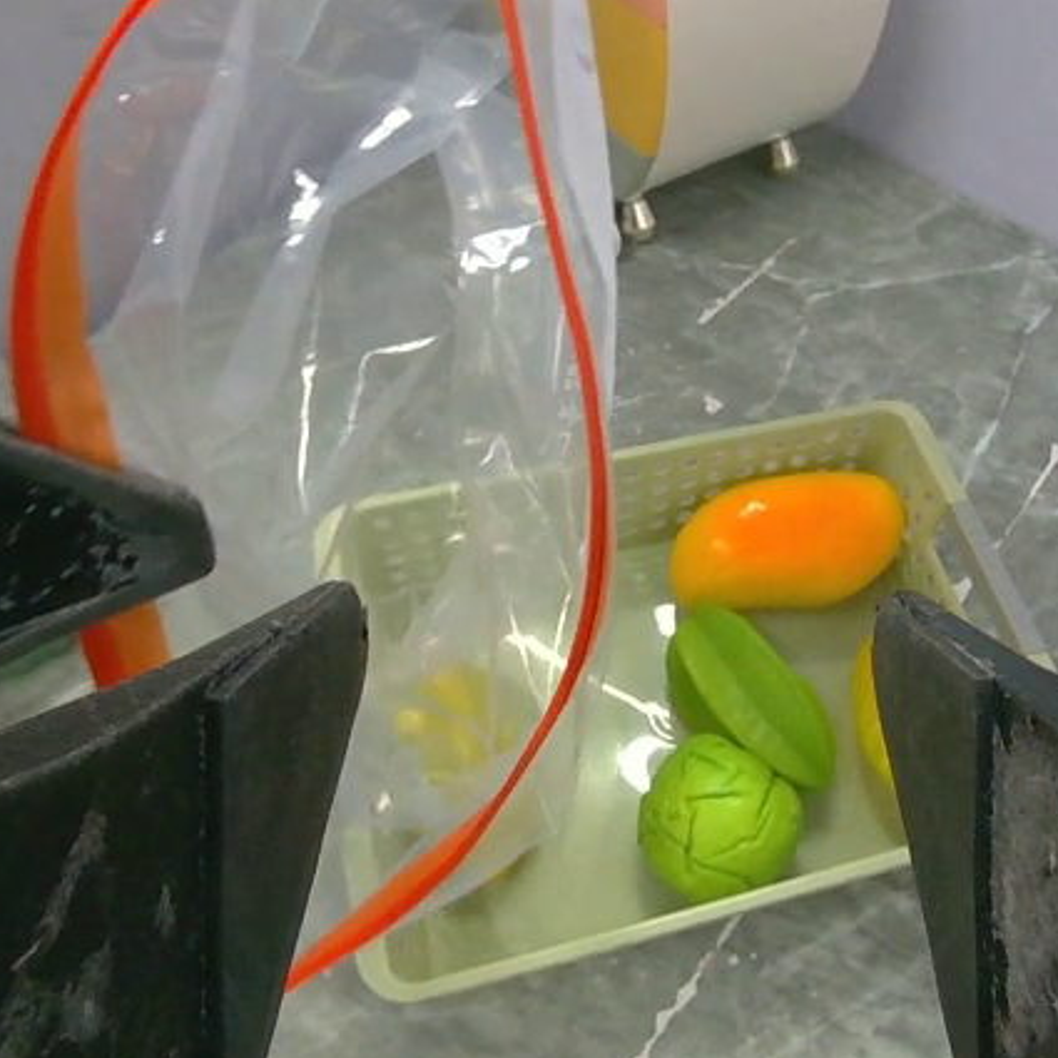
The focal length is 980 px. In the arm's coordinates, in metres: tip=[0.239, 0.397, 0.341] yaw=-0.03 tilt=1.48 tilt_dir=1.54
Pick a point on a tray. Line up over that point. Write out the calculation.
Tray: at (663, 476)
Where the gripper would land: (636, 953)
Offset right in the image ≈ 0.010 m
Offset up in the image ≈ 0.205 m
Image right, in the arm's axes = (cos(yaw), sin(yaw)) = (cos(-0.03), sin(-0.03)) = (1.000, -0.030)
Image up, in the arm's axes = (-sin(yaw), cos(yaw)) = (0.030, 1.000)
Move = offset right × image right + offset up × image up = 0.010 × (1.000, -0.030) + 0.205 × (0.030, 1.000) = (0.016, 0.205) m
Target = tip + move = (0.239, 0.397) + (0.016, 0.205) = (0.255, 0.602) m
Distance to move = √(0.016² + 0.205²) = 0.206 m
Lined up before moving (within 0.02 m)? 0.206 ≥ 0.02, so no
